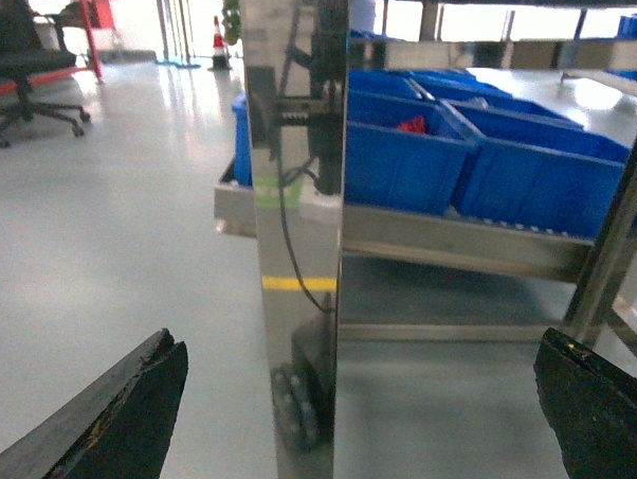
### Would you say pixel (x=434, y=114) lies more than 2 m from where the camera is? Reply YES or NO.
NO

### Compute the depth of pixel (x=423, y=95) in camera coordinates. Tell me briefly.
That's 1.272 m.

### What's the depth to pixel (x=442, y=222)? Tell me briefly.
Approximately 0.860 m.

### Which is closer to the camera if you compare pixel (x=489, y=146) and pixel (x=625, y=460)? Tell me briefly.
The closer one is pixel (x=625, y=460).

### Along the viewing direction, how far away is pixel (x=471, y=202)? Tell me briefly.
Its depth is about 0.903 m.

### How far away from the viewer does pixel (x=139, y=390) sit? Tell me briefly.
Its depth is about 0.078 m.

### Tell me how far it is between pixel (x=442, y=222) and pixel (x=434, y=114). Tell me briefly.
Around 0.372 m, point to point.

### how far pixel (x=471, y=202) from pixel (x=625, y=460)
Tell me briefly.
Roughly 0.880 m in a straight line.

